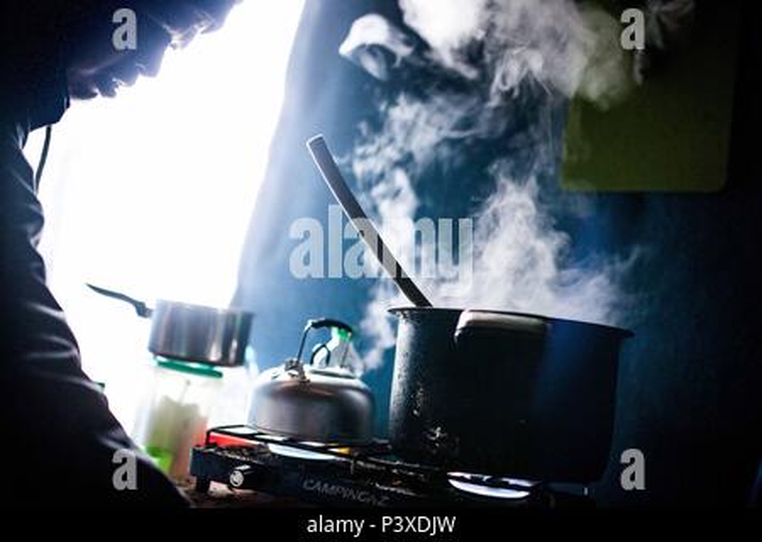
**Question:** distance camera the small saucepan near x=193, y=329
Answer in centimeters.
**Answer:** roughly 138 cm

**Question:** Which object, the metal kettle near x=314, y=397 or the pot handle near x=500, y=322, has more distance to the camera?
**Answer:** the metal kettle

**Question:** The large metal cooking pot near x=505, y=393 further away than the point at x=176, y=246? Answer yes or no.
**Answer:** no

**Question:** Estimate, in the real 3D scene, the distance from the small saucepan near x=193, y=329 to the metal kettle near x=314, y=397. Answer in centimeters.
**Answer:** roughly 25 cm

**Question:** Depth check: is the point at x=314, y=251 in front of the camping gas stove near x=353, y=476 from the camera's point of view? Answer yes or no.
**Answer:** no

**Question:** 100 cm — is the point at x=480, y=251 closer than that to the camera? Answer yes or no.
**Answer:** no

